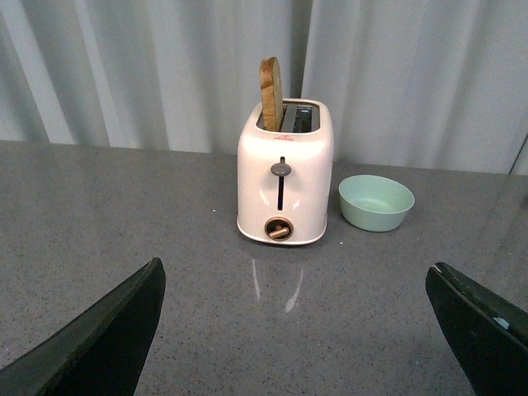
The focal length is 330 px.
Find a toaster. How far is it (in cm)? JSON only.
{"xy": [285, 165], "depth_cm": 39.0}
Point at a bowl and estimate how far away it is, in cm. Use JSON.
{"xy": [376, 202], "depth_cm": 58.9}
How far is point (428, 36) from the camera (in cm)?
59.1
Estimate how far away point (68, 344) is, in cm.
6.5
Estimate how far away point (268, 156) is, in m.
0.41
